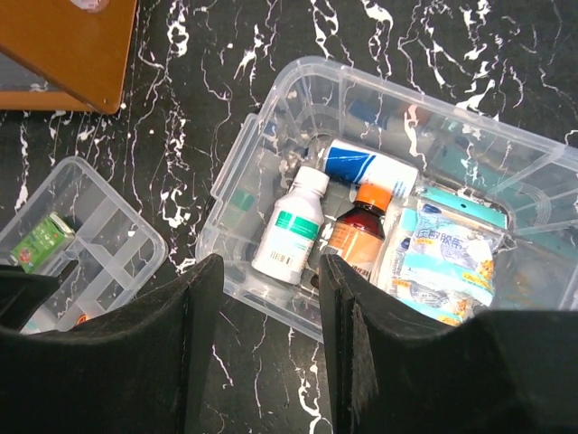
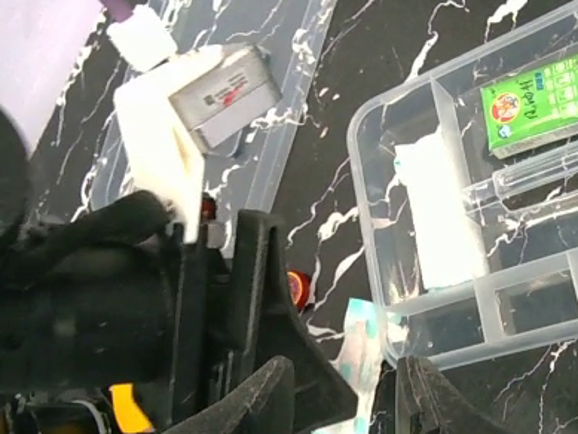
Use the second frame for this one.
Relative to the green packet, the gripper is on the left.
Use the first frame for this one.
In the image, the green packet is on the left.
